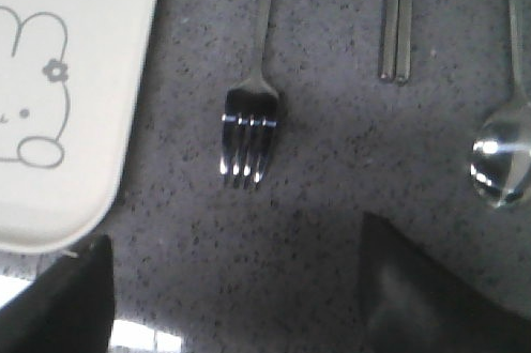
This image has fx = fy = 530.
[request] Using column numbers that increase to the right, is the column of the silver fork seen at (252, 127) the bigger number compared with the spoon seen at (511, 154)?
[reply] no
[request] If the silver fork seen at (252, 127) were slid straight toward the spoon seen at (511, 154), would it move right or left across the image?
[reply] right
